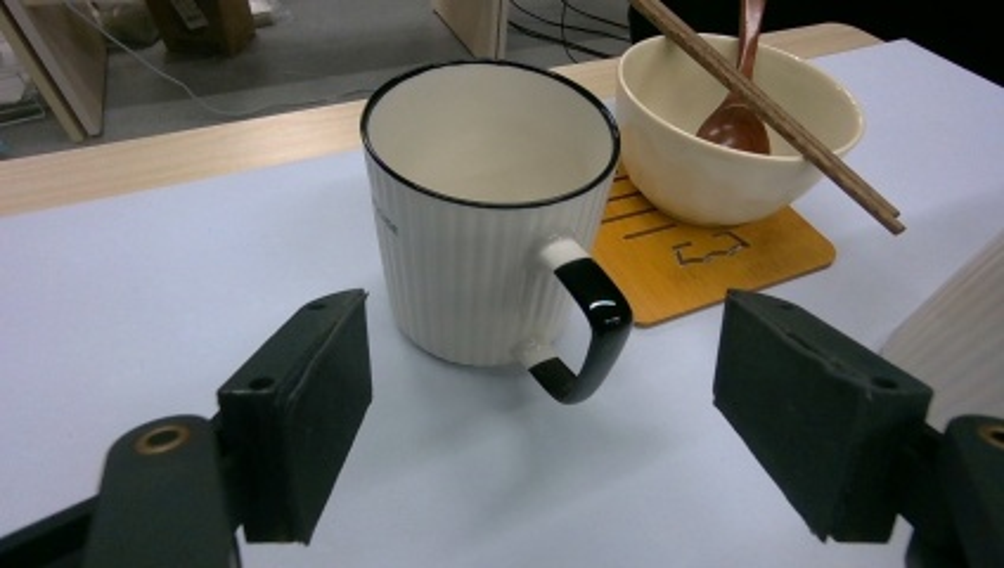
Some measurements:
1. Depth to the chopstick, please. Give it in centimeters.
28.1 cm
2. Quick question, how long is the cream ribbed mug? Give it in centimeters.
12.0 cm
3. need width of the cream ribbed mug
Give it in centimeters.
7.5 cm
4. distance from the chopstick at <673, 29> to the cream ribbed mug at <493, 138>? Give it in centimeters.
14.1 cm
